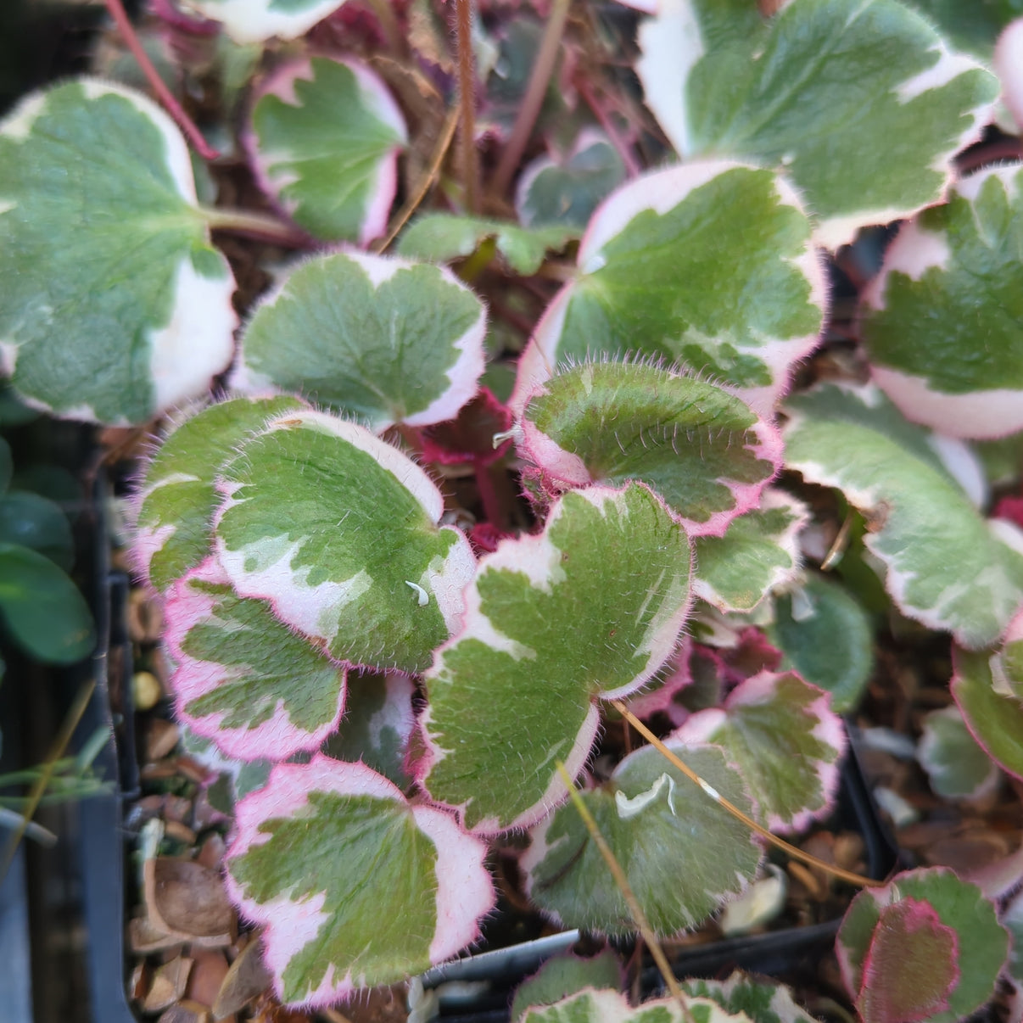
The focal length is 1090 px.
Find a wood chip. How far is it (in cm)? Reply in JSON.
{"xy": [187, 898], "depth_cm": 14.6}
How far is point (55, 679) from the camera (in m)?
0.18
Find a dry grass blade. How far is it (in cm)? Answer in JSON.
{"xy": [734, 808], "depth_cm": 12.3}
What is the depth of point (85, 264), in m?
0.15
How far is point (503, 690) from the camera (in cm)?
11.1
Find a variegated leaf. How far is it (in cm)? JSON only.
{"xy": [554, 650], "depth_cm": 11.2}
